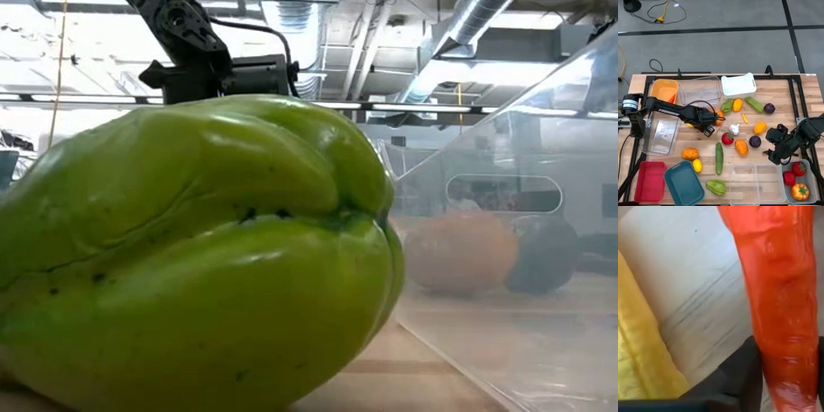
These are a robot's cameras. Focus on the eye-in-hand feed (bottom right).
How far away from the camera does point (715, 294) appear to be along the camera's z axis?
11.1 centimetres

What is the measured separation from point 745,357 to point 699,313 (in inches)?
1.48

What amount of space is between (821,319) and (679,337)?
0.212 feet

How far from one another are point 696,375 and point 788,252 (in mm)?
74

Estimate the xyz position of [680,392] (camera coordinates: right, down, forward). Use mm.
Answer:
(-15, 33, 101)

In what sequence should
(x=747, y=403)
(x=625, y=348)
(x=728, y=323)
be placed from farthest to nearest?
(x=728, y=323) > (x=625, y=348) > (x=747, y=403)

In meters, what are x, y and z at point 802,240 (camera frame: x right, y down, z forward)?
(0.024, -0.021, 0.071)

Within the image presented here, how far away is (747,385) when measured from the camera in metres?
0.067

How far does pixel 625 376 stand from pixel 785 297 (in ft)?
0.194

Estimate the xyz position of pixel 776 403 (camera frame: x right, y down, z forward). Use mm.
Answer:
(22, 38, 96)

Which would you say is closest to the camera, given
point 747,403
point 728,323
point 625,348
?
point 747,403

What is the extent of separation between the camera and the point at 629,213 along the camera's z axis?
112mm

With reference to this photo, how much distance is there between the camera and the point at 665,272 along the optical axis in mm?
114

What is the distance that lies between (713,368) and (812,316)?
5.6 cm

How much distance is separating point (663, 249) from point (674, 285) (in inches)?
0.63

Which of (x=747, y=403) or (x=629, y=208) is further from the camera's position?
(x=629, y=208)

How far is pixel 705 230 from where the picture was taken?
10.7 cm

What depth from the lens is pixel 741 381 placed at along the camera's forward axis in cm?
6.7

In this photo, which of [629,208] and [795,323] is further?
[629,208]

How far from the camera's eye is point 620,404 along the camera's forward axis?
0.128 feet

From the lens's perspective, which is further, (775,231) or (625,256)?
(625,256)

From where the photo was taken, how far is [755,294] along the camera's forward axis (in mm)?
81

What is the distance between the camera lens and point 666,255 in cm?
11.2
